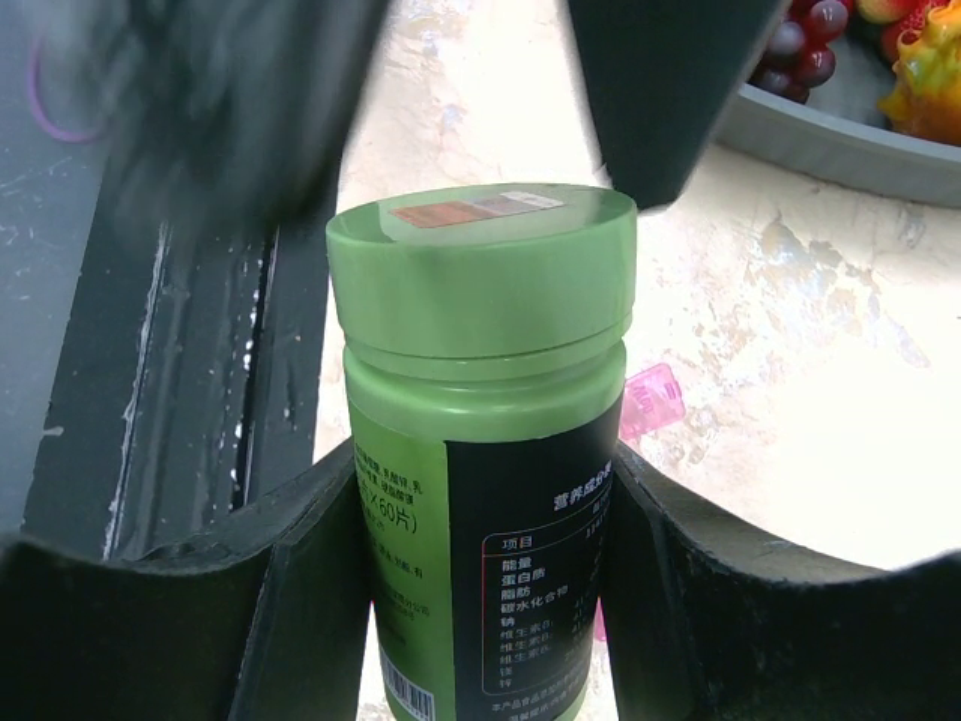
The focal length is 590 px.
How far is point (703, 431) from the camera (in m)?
0.315
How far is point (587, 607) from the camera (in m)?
0.112
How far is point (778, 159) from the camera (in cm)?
34.9
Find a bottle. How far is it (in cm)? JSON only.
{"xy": [485, 299], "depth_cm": 7.6}
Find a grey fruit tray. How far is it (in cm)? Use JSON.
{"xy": [832, 138], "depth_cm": 29.9}
